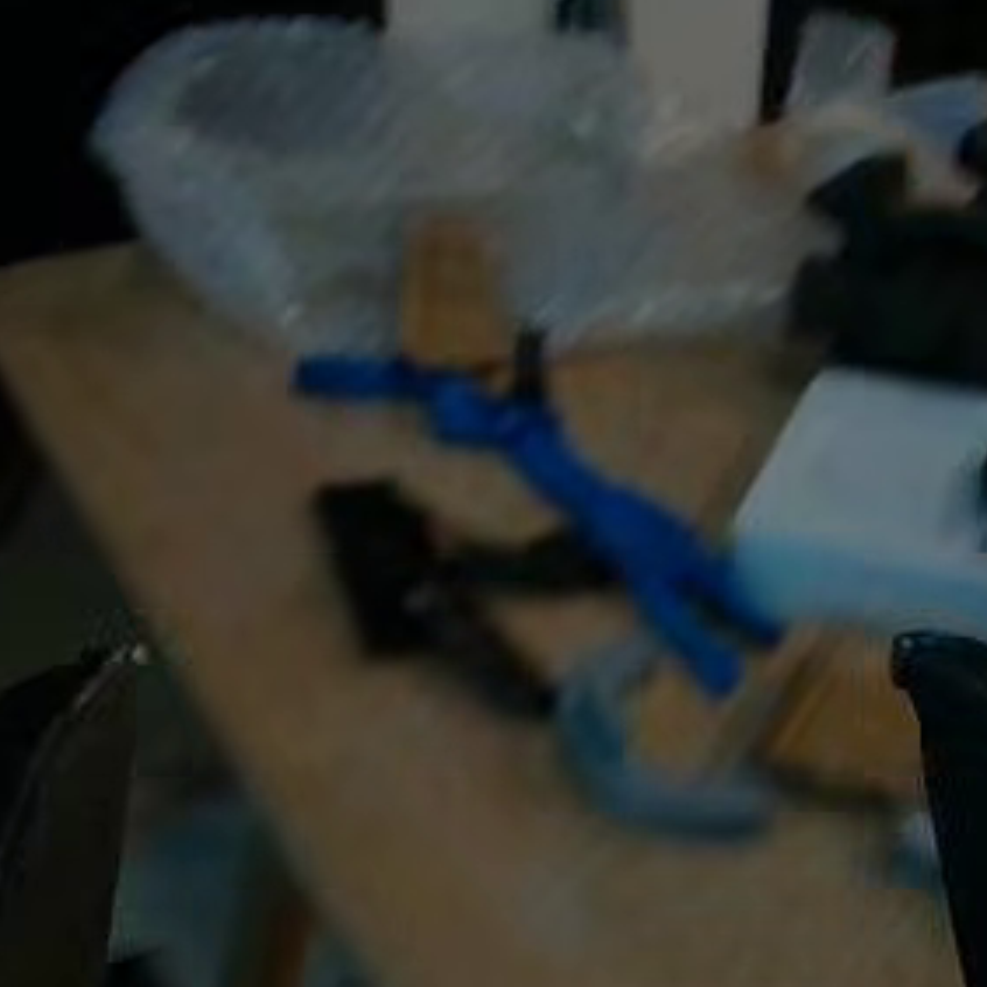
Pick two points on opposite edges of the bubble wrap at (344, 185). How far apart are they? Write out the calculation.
True size: about 25.1 cm
Opposite edges: (120, 185), (754, 185)
Apparent size = 754 - 120 = 634 px
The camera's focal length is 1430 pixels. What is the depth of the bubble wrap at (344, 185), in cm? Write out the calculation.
Distance = focal length * true size / apparent size = 1430 * 25.1 / 634 = 56.6 cm
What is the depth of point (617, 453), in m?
0.462
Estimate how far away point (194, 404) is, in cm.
54.1
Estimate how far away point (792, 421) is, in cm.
43.2
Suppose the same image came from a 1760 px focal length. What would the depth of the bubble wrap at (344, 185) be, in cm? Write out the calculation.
Distance = focal length * true size / apparent size = 1760 * 25.1 / 634 = 69.7 cm
